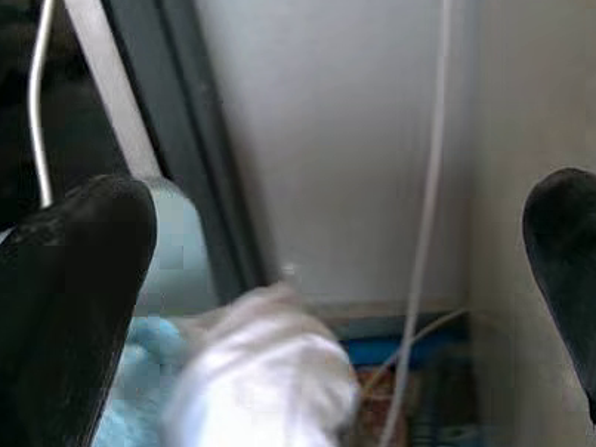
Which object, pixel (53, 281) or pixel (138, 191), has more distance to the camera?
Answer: Pixel (138, 191)
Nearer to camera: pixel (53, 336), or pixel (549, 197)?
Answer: Pixel (53, 336)
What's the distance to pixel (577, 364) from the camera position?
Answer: 8.9cm
